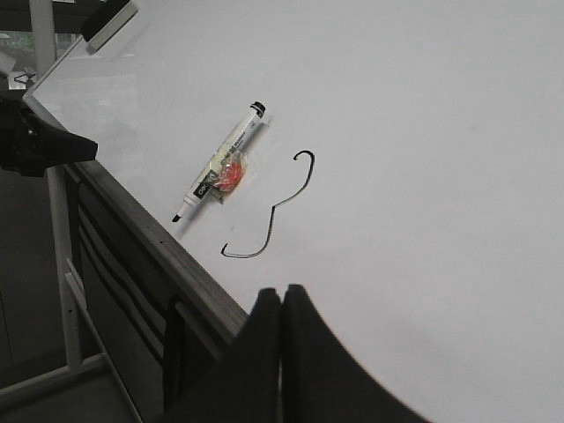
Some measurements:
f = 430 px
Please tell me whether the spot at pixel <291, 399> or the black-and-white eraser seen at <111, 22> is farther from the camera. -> black-and-white eraser seen at <111, 22>
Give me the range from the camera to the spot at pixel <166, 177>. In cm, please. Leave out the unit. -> 47.8
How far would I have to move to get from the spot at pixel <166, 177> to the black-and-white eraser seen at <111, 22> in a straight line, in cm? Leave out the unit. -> 41.5
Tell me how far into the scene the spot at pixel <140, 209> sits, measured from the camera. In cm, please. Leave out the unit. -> 47.5
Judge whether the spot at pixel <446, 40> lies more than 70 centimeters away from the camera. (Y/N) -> N
